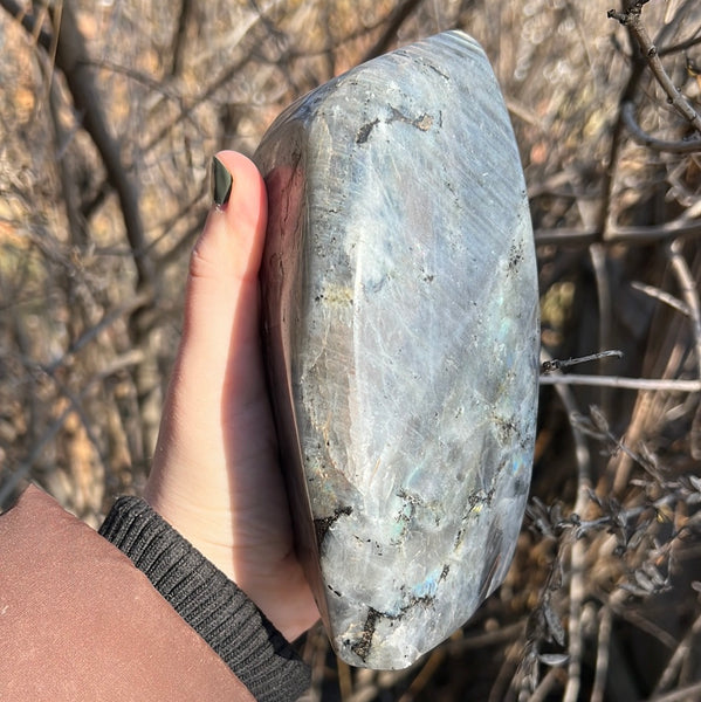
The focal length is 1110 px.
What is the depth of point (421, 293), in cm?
31.3
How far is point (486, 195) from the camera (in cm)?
32.6
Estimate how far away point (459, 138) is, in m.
0.323
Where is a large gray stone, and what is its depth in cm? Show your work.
Pixel: (399, 341)
Edge pixels: (399, 50), (404, 663)
Size in the image = √((404 − 399)² + (663 − 50)²) = 613 px
Actual size ≈ 17.5 cm
Depth = focal length × actual size ÷ size in the image = 1110 × 17.5 ÷ 613 = 31.7 cm
